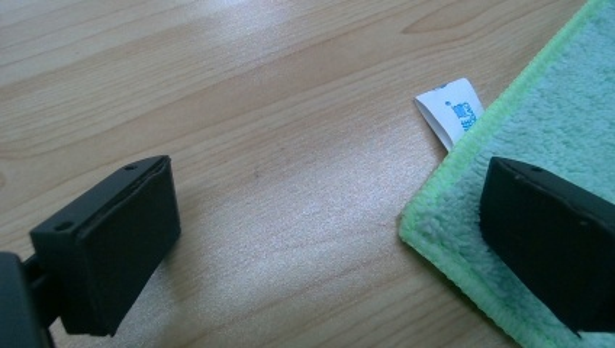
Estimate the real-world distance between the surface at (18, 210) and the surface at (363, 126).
0.114 metres

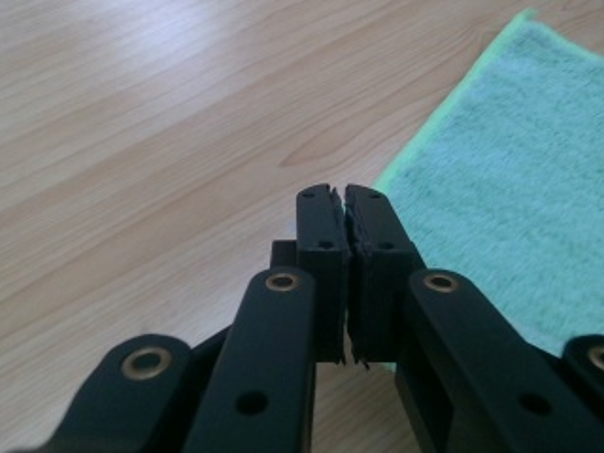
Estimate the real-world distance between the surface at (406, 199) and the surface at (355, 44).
0.095 metres

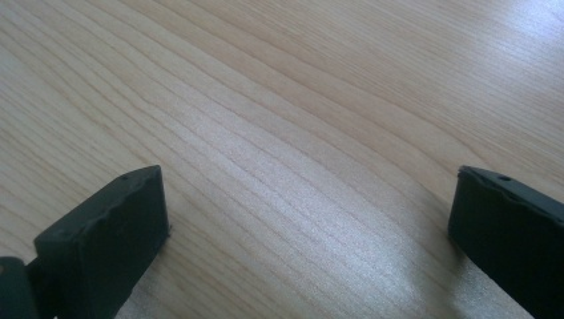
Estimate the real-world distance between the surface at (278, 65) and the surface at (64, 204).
0.099 metres

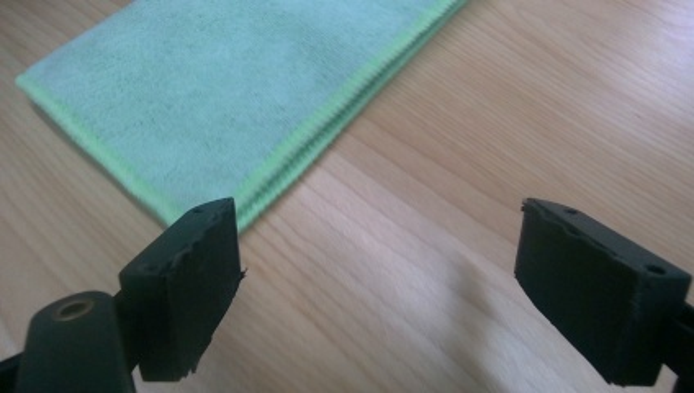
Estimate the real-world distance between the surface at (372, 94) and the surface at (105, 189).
0.116 metres

